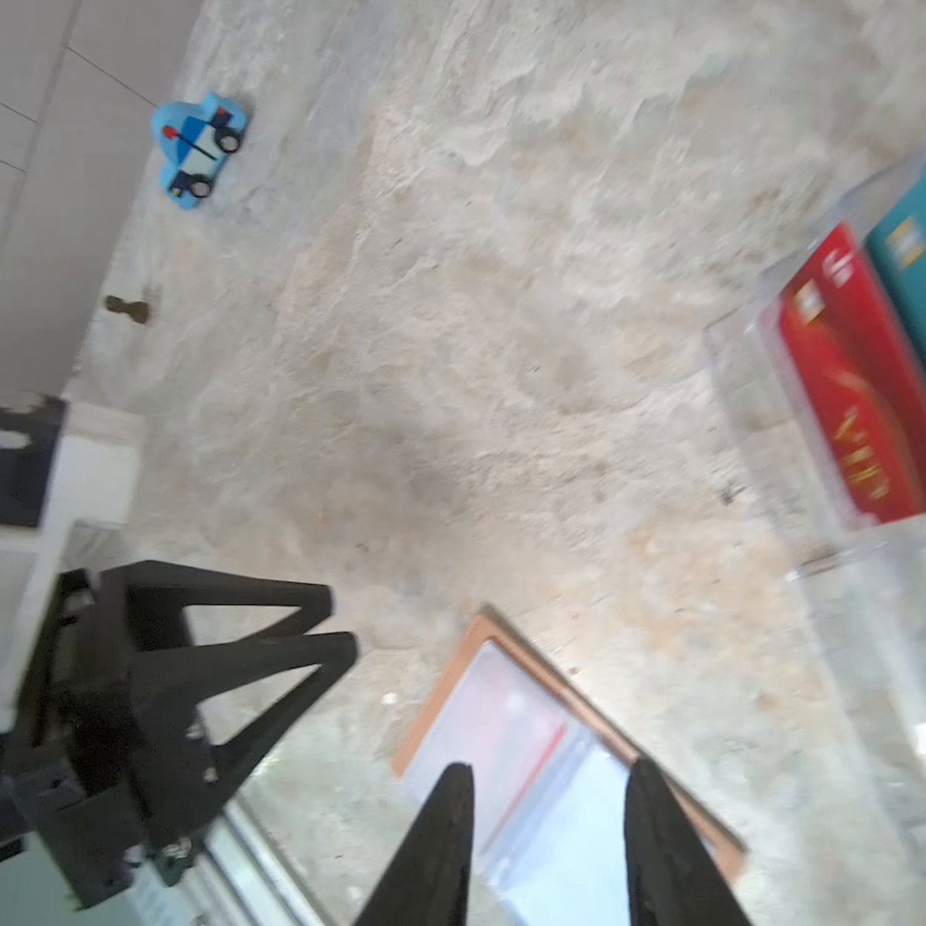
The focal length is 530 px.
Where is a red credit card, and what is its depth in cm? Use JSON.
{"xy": [901, 463], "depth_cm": 16.6}
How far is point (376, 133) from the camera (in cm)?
33.9
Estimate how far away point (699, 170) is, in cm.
25.3
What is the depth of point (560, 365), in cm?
27.8
